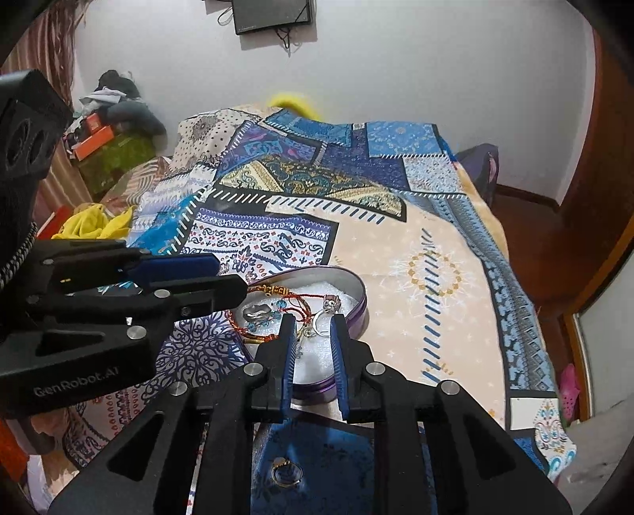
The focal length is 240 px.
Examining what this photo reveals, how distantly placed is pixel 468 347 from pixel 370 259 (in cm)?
12.3

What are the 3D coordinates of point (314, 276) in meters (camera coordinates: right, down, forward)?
(0.005, 0.012, 0.196)

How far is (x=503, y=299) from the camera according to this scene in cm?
18.1

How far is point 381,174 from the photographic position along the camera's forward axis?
510mm

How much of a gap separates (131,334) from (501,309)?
0.261 m

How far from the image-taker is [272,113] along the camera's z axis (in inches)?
25.90

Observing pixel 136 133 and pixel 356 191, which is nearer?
pixel 356 191

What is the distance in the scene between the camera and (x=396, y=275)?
0.705 feet

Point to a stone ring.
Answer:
(332, 303)

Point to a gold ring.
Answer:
(286, 471)

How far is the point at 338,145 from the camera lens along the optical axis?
2.041 ft

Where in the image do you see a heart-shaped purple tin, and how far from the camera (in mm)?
[358, 287], 176 mm

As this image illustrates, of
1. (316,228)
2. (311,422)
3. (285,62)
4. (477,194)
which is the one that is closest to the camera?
(311,422)

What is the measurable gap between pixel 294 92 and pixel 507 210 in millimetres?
1511

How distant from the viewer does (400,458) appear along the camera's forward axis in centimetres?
4.1

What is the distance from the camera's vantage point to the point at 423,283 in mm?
205

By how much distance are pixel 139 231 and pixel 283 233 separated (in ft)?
1.386

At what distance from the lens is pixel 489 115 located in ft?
3.059

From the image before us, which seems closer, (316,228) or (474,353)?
(474,353)

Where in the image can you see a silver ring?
(317, 325)

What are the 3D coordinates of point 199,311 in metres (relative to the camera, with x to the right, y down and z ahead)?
(-0.049, 0.022, 0.099)
